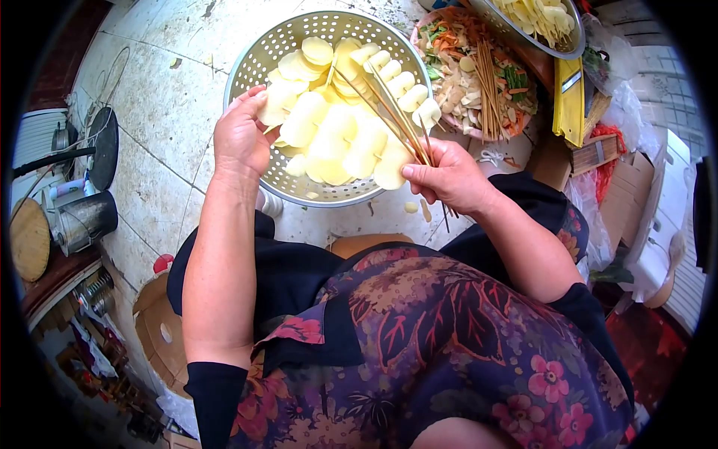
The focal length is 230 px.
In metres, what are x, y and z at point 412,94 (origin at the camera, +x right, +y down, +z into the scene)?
(0.086, -0.206, 0.346)

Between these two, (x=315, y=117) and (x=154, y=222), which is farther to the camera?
(x=154, y=222)

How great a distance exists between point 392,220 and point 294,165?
40.4 cm

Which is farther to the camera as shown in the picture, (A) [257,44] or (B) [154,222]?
(B) [154,222]

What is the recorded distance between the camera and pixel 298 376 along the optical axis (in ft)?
0.537

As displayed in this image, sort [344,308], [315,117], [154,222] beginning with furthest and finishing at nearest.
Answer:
[154,222] → [315,117] → [344,308]

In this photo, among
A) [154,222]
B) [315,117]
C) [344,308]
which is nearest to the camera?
[344,308]

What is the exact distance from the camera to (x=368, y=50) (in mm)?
327

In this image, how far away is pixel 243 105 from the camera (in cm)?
21.4

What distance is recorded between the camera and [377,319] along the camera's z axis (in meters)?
0.193

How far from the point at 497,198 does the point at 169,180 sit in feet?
3.217

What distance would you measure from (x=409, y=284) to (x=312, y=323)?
0.103 meters

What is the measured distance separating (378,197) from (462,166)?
472 millimetres

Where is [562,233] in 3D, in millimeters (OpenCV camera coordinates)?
(298, 27, 245)

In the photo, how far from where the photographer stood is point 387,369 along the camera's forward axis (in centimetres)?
16.5

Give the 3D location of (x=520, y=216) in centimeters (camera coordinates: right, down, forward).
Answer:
(19.2, 0.1, 23.2)

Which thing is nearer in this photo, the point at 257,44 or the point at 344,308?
the point at 344,308

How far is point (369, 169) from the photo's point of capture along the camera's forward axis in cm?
27.6

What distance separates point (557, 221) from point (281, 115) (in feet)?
1.364

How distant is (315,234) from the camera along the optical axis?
71.9cm

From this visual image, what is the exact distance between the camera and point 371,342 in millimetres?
179

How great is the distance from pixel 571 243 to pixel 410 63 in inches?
15.65

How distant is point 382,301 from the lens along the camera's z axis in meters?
0.210
